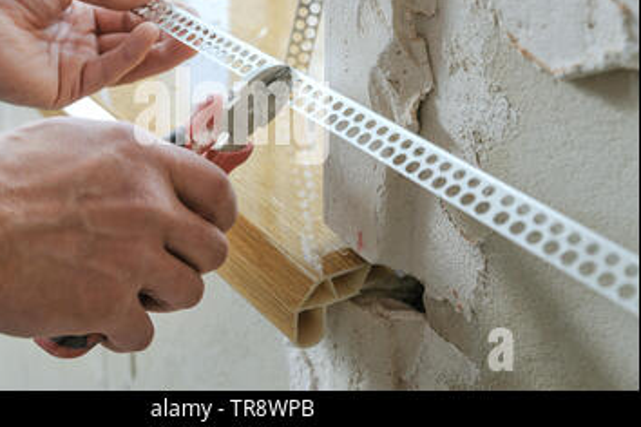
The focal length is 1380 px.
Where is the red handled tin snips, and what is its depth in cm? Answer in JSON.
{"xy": [214, 145], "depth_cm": 83.7}
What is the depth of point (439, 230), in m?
0.801
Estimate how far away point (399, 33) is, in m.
0.780
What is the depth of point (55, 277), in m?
0.774
